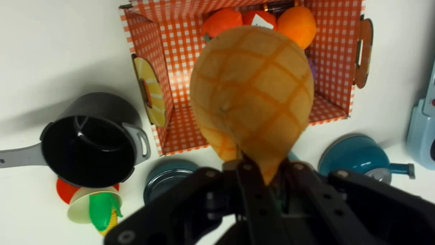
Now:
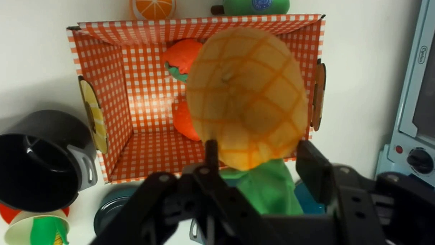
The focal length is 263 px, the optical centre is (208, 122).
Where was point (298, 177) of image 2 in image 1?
[333, 140]
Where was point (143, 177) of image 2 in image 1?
[194, 149]
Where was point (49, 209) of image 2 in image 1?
[107, 184]
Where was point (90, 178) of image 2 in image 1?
[144, 153]
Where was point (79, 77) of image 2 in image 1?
[133, 55]
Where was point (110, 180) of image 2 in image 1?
[164, 152]
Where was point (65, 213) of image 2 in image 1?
[116, 188]
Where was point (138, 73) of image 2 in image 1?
[177, 48]
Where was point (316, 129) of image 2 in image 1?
[361, 86]
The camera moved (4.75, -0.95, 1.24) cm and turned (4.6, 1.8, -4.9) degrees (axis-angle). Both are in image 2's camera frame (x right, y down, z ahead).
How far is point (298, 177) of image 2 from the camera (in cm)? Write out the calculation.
In image 1: (333, 140)
Lens distortion: small
With the camera's turn undone = (333, 140) rotated by (-4.6, -1.8, 4.9) degrees = (321, 171)
Shift in x = 321 - 298 = 23 px
Pixels from centre = 321 - 208 = 113 px
Depth = (focal length * move right - pixels from centre * move ahead) / shift = (263 * 4.75 - 113 * 1.24) / 23 = (1249.25 - 140.12) / 23 = 1109.13 / 23 = 48.2 cm
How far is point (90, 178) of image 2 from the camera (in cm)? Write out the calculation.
In image 1: (144, 153)
Lens distortion: small
With the camera's turn undone = (144, 153) rotated by (-4.6, -1.8, 4.9) degrees = (131, 169)
Shift in x = 131 - 90 = 41 px
Pixels from centre = 131 - 208 = -77 px
Depth = (focal length * move right - pixels from centre * move ahead) / shift = (263 * 4.75 - (-77) * 1.24) / 41 = (1249.25 - (-95.48)) / 41 = 1344.73 / 41 = 32.8 cm
